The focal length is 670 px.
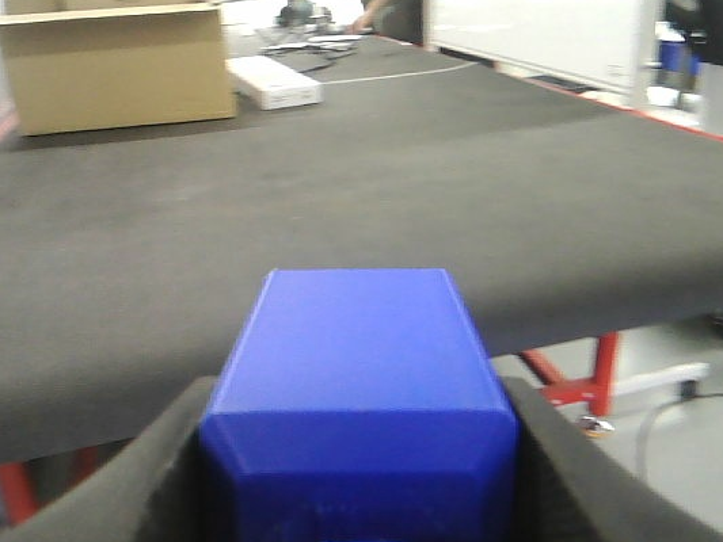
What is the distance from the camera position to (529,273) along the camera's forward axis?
28.56 inches

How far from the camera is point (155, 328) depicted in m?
0.66

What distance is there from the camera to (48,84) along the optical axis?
1.38 metres

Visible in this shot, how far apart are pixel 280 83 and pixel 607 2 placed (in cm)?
75.0

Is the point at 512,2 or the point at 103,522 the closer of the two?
the point at 103,522

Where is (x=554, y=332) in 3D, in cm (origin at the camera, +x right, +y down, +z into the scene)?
(20.2, 6.5, 70.4)

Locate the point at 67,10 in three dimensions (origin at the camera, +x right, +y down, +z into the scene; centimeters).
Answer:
(-58.7, -52.2, 134.1)

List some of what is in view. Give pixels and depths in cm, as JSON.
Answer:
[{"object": "conveyor", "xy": [354, 190], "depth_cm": 99.1}, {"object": "cardboard box", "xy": [115, 61], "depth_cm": 138.7}, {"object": "flat white box", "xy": [273, 81], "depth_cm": 162.6}]

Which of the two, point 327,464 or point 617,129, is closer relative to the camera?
point 327,464

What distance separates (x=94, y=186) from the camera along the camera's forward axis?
3.531 feet

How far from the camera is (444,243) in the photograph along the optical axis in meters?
0.80

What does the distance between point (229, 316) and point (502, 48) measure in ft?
4.89

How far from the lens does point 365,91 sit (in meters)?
1.70

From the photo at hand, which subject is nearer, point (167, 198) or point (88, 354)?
point (88, 354)

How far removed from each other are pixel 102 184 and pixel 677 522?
3.657 ft

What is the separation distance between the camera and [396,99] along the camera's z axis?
62.44 inches

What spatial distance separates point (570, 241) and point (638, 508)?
74.3 centimetres

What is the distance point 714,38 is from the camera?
1.81 m
